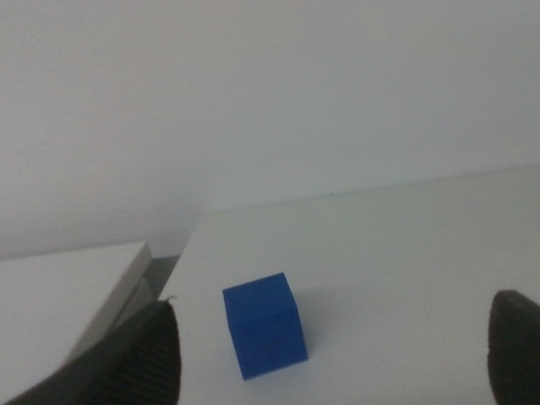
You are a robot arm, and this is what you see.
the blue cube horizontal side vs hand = Left
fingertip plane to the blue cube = 8.0in
